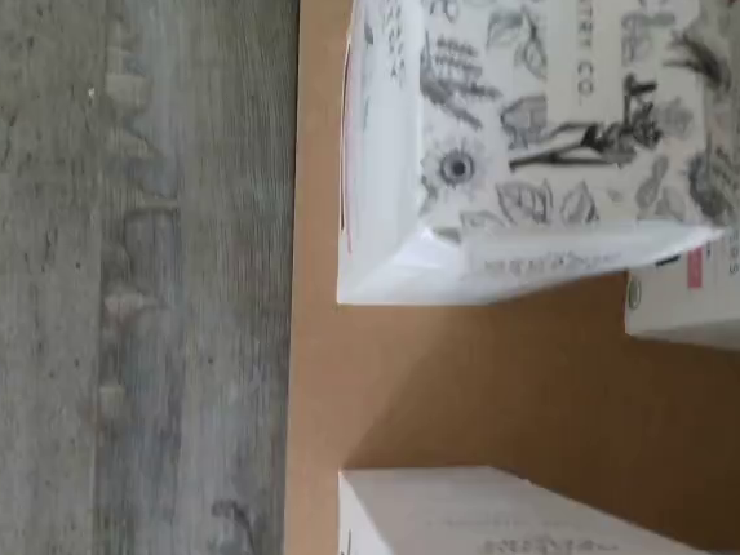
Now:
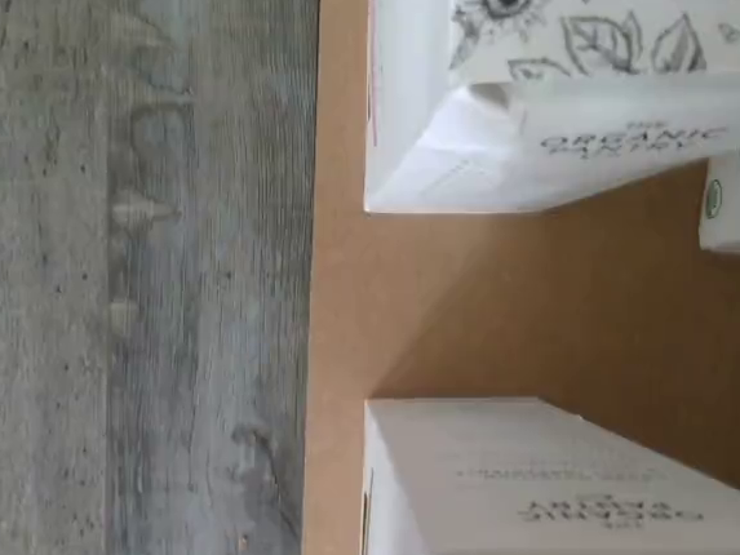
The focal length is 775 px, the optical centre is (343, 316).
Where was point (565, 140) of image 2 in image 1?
[502, 263]
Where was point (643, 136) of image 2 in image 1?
[560, 260]
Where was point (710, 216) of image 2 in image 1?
[633, 308]
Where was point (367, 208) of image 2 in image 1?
[339, 301]
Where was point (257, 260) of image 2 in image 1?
[236, 346]
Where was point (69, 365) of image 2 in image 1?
[59, 445]
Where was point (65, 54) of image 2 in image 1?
[64, 164]
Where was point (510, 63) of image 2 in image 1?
[461, 215]
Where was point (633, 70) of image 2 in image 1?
[547, 220]
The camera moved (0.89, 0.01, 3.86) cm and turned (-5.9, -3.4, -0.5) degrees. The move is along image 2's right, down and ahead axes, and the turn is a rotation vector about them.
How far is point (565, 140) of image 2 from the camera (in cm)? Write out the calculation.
Match in image 1: (502, 263)
Lens distortion: small
Without the rotation = (502, 263) rotated by (5.9, 3.4, 0.5) degrees = (554, 182)
Disparity in y = 182 - 140 = 42 px
Pixels from centre = 182 - 316 = -134 px
Depth = (focal length × move down - pixels from centre × move ahead) / disparity = (775 × 0.01 - (-134) × 3.86) / 42 = (7.75 - (-517.24)) / 42 = 524.99 / 42 = 12.5 cm
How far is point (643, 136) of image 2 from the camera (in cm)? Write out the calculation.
Match in image 1: (560, 260)
Lens distortion: small
Without the rotation = (560, 260) rotated by (5.9, 3.4, 0.5) degrees = (615, 179)
Disparity in y = 179 - 136 = 43 px
Pixels from centre = 179 - 316 = -137 px
Depth = (focal length × move down - pixels from centre × move ahead) / disparity = (775 × 0.01 - (-137) × 3.86) / 43 = (7.75 - (-528.82)) / 43 = 536.57 / 43 = 12.5 cm
